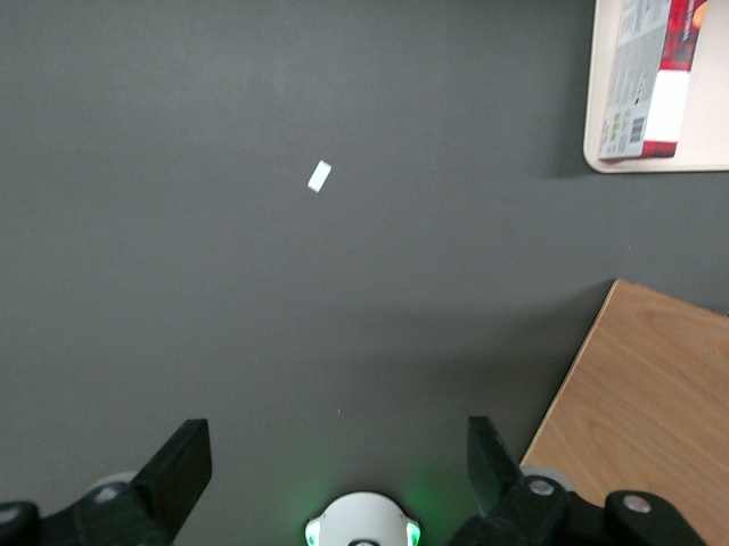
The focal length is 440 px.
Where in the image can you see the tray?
(661,163)

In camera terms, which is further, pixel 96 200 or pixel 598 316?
pixel 598 316

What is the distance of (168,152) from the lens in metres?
0.587

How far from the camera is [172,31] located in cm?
55.4

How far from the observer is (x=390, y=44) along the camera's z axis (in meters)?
0.563

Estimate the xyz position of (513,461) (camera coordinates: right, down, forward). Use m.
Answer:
(0.039, 0.048, 0.117)

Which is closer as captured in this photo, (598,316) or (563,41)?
(563,41)

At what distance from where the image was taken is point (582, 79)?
1.893ft

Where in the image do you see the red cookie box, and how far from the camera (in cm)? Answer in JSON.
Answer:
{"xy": [649, 81], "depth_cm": 50.2}

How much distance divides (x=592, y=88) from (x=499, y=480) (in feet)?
2.018

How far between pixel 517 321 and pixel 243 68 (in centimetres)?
51.3

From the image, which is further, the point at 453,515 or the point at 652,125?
the point at 453,515

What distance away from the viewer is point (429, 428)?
26.97 inches

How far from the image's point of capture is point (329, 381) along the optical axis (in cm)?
66.5

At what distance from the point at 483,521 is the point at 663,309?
55.5cm

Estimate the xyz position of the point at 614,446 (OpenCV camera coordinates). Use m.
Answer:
(0.293, 0.199, 0.521)

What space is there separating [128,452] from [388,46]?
2.323ft

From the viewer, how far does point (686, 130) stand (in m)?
0.591

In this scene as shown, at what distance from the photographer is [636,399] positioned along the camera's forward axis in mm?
515
